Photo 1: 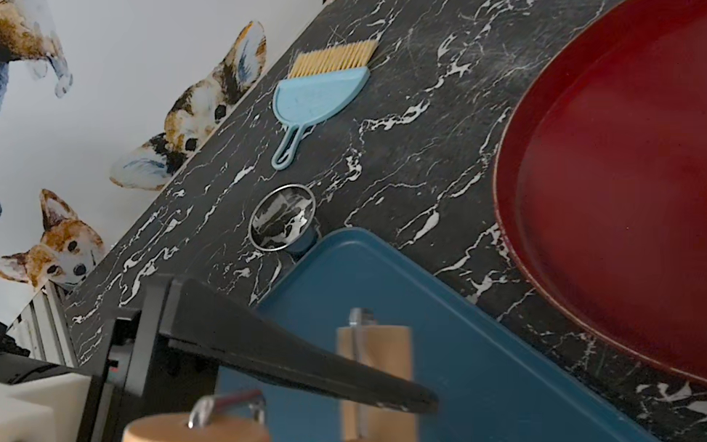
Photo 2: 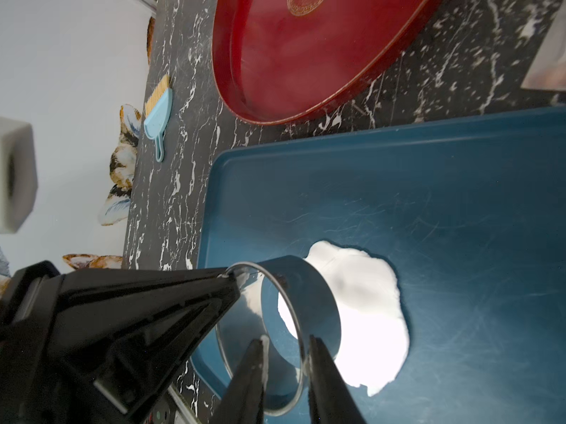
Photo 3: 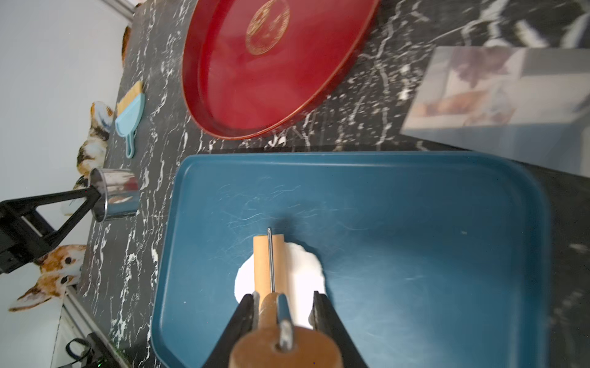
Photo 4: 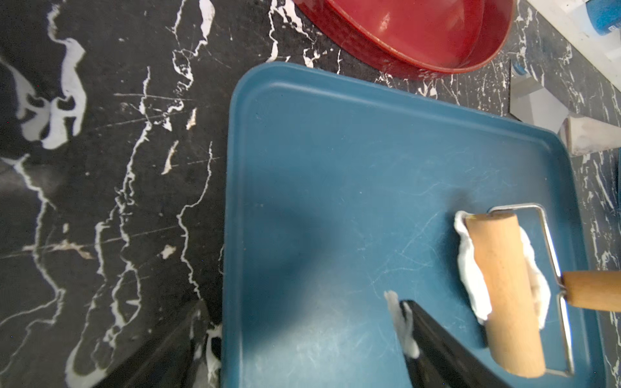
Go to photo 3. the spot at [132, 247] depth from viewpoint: 37.7 centimetres
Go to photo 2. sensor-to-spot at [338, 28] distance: 22.8 centimetres
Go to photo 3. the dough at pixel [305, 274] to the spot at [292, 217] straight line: 5.1 centimetres
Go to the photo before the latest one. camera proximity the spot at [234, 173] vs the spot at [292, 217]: The spot at [292, 217]
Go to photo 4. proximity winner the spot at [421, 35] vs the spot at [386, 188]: The spot at [386, 188]
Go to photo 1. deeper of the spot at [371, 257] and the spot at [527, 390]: The spot at [371, 257]
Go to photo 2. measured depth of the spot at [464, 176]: 14.9 centimetres
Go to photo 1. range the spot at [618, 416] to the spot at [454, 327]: 10.3 centimetres
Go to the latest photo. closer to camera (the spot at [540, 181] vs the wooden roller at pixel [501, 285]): The wooden roller at pixel [501, 285]
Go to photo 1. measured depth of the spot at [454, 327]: 38.3 centimetres
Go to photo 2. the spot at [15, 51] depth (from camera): 49.0 centimetres
